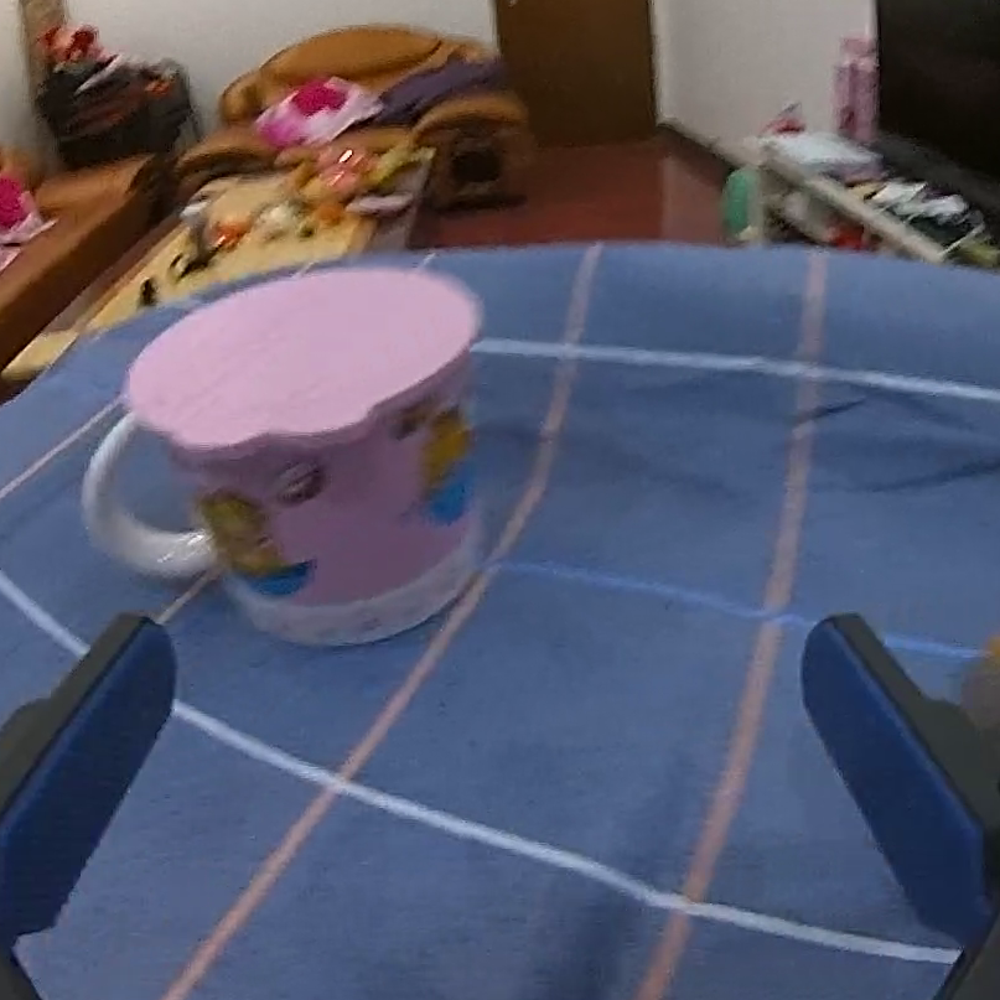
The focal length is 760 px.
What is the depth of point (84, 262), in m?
2.405
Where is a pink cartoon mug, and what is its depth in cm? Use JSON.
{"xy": [322, 462], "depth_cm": 18.0}
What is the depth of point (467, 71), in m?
3.288
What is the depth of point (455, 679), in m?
0.199
